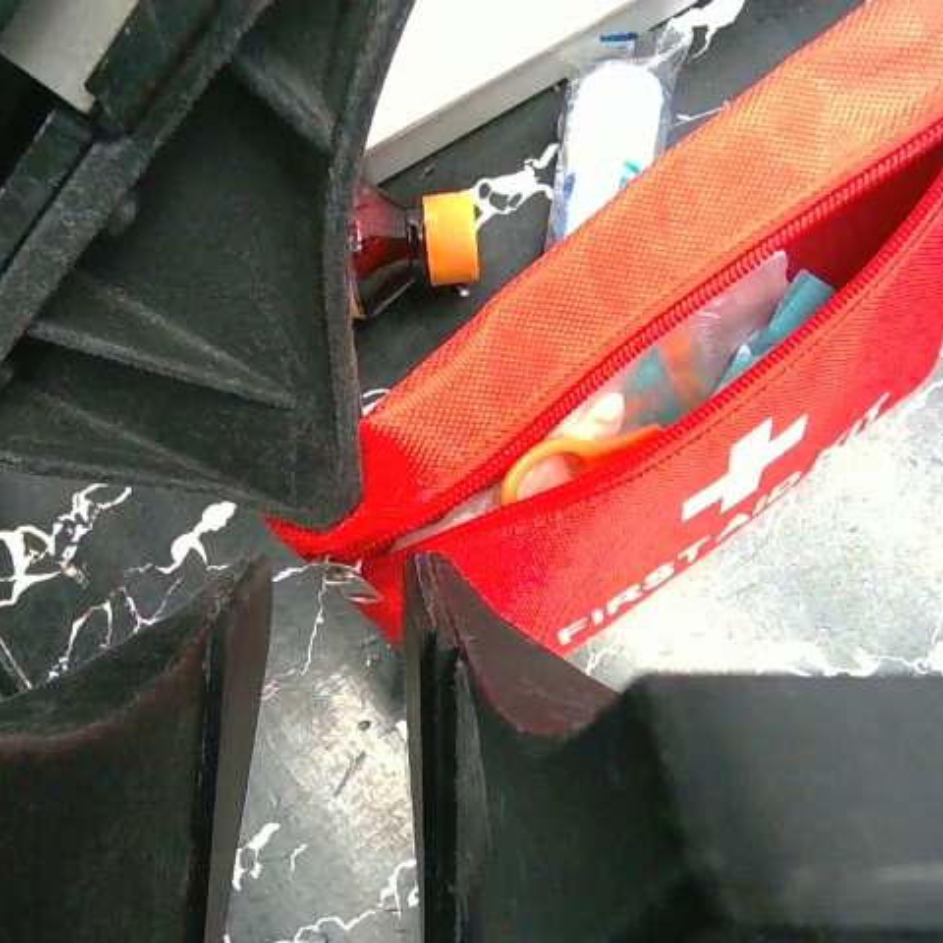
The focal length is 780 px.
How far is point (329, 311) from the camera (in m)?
0.112
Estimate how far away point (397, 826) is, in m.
0.248
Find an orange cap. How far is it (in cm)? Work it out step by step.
Location: (450, 240)
Opposite edges: (446, 192), (455, 284)
Span in pixels = √((455 − 446)² + (284 − 192)²) = 92 px
Actual span ≈ 2.8 cm
Distance from the camera = focal length × actual span ÷ span in pixels = 780 × 2.8 ÷ 92 = 23.7 cm
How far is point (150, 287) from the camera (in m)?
0.105
